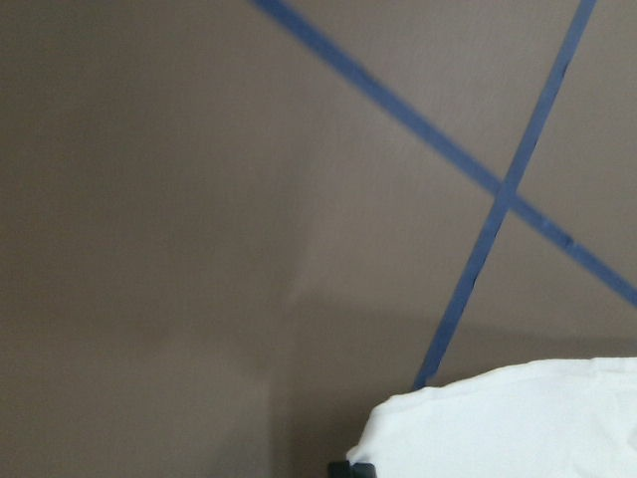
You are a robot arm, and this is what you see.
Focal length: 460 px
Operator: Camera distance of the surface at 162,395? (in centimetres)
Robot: 18.8 cm
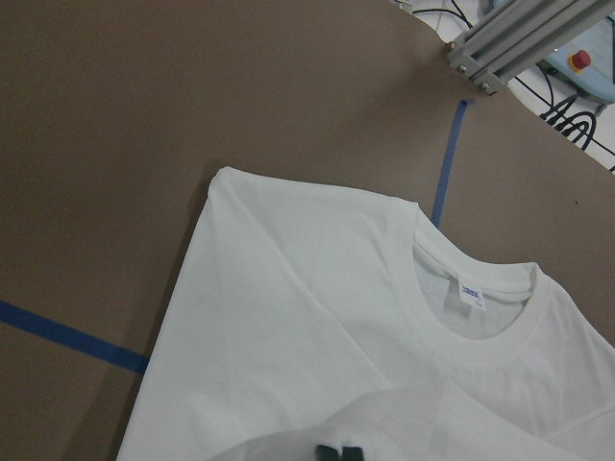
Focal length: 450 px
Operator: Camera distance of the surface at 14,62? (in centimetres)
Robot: 28.3 cm
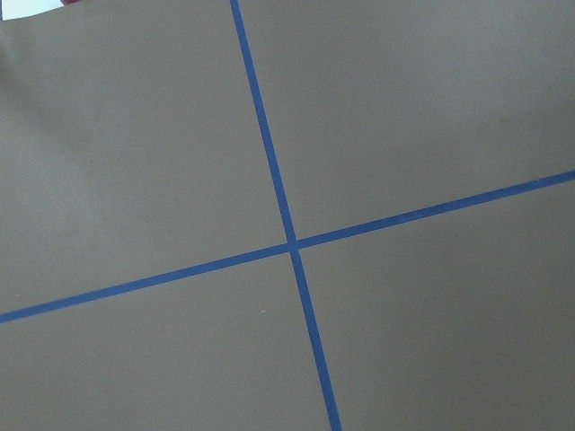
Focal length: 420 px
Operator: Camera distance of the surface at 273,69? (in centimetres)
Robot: 50.1 cm
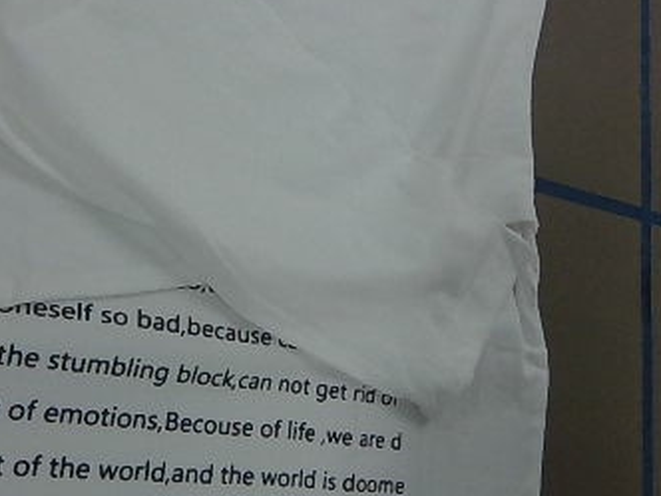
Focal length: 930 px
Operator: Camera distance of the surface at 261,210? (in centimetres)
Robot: 47.6 cm
